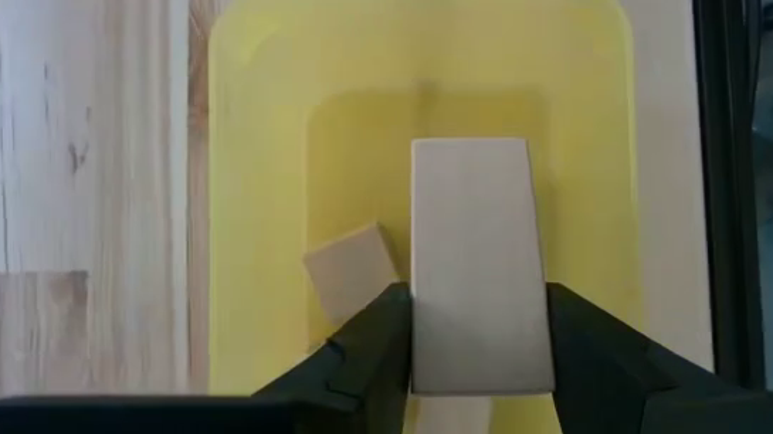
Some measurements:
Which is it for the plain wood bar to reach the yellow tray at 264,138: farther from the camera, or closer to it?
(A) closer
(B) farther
(B)
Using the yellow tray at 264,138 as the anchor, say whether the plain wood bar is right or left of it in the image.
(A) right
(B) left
(A)
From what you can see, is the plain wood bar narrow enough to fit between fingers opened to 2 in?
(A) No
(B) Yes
(B)
